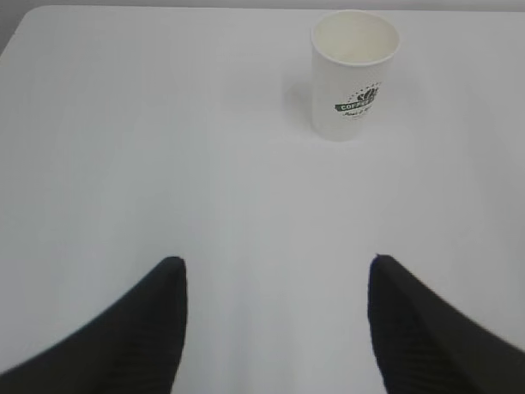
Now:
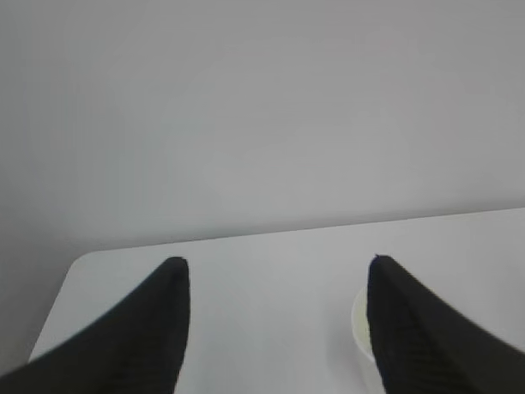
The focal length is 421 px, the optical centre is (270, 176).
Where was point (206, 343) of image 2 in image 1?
[166, 84]
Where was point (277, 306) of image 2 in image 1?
[237, 65]
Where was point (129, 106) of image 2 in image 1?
out of view
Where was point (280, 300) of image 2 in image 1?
[240, 61]
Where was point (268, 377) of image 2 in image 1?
[223, 111]
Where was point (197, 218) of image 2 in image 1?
out of view
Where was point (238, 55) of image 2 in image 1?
out of view
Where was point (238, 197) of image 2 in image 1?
out of view
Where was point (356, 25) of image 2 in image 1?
out of view
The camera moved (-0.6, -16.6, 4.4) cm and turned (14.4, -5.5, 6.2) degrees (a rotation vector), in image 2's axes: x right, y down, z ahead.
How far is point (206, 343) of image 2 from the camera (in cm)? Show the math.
In image 1: (166, 84)
Lens distortion: small
Without the rotation = (166, 84) rotated by (-14.4, 5.5, -6.2) degrees = (206, 201)
Parallax in y = 201 - 343 = -142 px
Pixels from centre = 201 - 176 = 25 px
Depth = (focal length * move down - pixels from centre * move ahead) / parallax = (421 * (-16.6) - 25 * 4.4) / (-142) = (-6988.6 - 110) / (-142) = -7098.6 / (-142) = 50.0 cm
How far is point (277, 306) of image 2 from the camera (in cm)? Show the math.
In image 1: (237, 65)
Lens distortion: small
Without the rotation = (237, 65) rotated by (-14.4, 5.5, -6.2) degrees = (272, 175)
Parallax in y = 175 - 306 = -131 px
Pixels from centre = 175 - 176 = -1 px
Depth = (focal length * move down - pixels from centre * move ahead) / parallax = (421 * (-16.6) - (-1) * 4.4) / (-131) = (-6988.6 - (-4.4)) / (-131) = -6984.2 / (-131) = 53.3 cm
